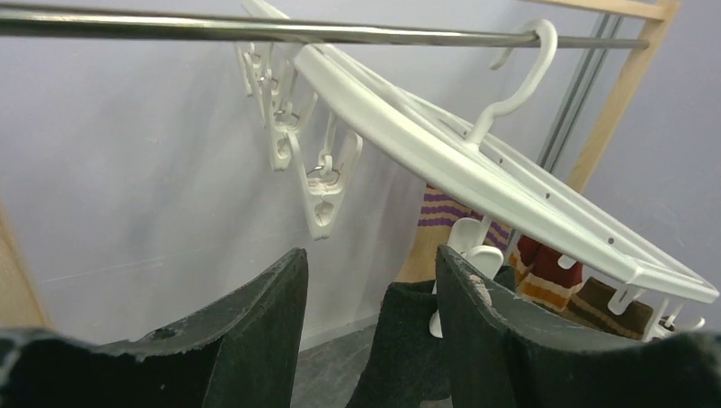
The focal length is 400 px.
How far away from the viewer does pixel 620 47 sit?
43.2 centimetres

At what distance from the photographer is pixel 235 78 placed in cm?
43.3

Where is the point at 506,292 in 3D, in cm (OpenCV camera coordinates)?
(3.7, 2.2, 9.8)

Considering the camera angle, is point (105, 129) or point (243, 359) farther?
point (105, 129)

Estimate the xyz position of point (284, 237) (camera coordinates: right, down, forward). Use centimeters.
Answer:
(-10.8, 4.8, 57.6)

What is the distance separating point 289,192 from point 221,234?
4.02 inches

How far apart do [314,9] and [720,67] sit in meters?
0.581

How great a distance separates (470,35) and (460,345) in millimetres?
236

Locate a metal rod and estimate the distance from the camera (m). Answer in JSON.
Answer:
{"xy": [255, 26], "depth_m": 0.178}

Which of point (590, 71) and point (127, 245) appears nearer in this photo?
point (127, 245)

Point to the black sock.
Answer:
(406, 352)

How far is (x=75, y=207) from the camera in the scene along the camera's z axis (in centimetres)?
41.6

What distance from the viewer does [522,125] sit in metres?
0.728

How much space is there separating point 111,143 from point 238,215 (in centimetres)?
16.5

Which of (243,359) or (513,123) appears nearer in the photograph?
(243,359)

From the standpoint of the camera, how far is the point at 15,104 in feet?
1.147

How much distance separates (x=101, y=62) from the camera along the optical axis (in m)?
0.366

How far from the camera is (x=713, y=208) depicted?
0.575 m

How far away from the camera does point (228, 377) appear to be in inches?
2.77
